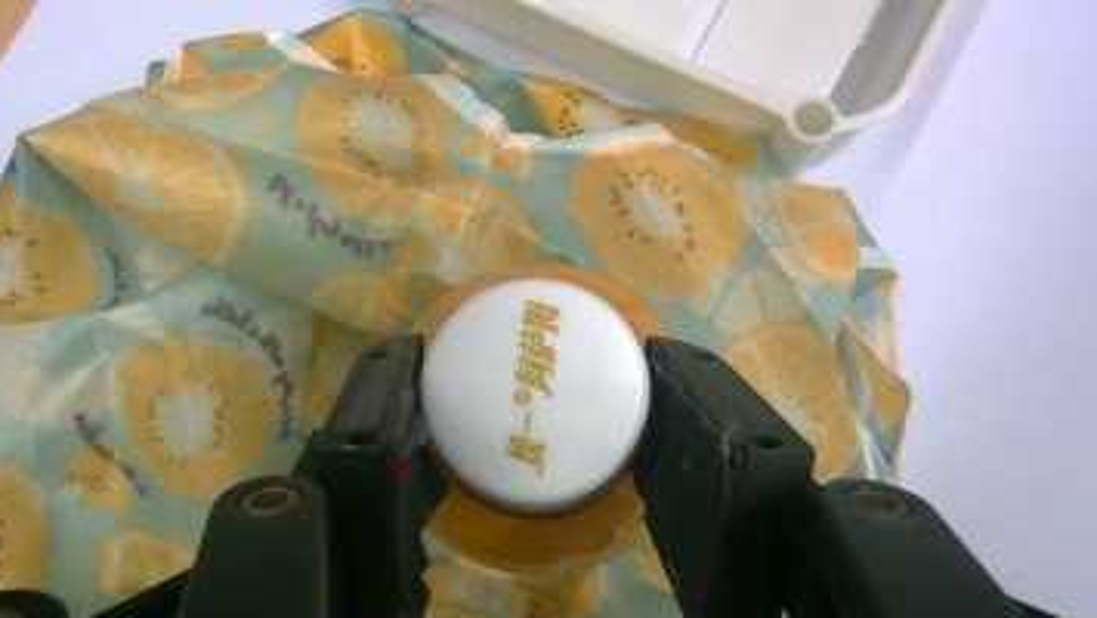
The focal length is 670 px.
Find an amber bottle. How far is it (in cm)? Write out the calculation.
Location: (533, 406)
Edge pixels: (427, 420), (644, 420)
Span in the image = 644 - 427 = 217 px
True span: about 3.0 cm
Depth = focal length * true span / span in the image = 670 * 3.0 / 217 = 9.3 cm
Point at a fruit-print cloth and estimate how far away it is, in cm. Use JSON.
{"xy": [174, 310], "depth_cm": 18.5}
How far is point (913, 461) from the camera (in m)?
0.237
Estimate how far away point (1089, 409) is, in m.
0.232
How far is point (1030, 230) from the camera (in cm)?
24.1
